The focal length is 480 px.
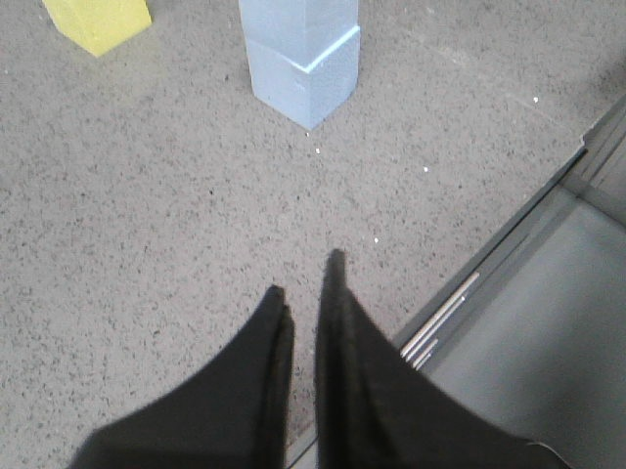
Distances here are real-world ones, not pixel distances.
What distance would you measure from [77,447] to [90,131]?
0.228 m

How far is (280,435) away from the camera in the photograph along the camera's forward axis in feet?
0.285

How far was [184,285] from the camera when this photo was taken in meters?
0.303

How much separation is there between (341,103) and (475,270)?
16.6 cm

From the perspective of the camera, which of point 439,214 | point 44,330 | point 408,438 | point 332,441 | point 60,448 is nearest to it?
point 408,438

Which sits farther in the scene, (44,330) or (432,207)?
(432,207)

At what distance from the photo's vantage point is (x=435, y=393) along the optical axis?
7.1 centimetres

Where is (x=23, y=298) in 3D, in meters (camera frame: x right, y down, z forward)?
(-0.180, 0.053, 0.300)

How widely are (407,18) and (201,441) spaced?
1.493 feet

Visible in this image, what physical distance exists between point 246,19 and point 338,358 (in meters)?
0.290

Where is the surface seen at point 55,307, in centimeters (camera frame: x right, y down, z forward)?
(-15.8, 5.8, 29.6)

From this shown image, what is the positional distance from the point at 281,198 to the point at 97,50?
0.223 m

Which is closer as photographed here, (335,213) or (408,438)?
(408,438)

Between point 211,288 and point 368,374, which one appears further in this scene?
point 211,288

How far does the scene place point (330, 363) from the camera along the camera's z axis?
0.295 feet

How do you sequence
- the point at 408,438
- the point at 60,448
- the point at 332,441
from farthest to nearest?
the point at 60,448 → the point at 332,441 → the point at 408,438

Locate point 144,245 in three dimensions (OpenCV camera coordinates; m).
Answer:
(-0.112, 0.022, 0.319)

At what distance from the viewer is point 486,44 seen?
0.426 meters

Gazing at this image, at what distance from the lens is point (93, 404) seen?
0.266 meters

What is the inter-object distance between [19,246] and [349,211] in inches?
8.71

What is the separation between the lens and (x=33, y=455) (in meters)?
0.252

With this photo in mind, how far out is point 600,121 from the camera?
379 millimetres

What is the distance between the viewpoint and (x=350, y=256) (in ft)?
1.026
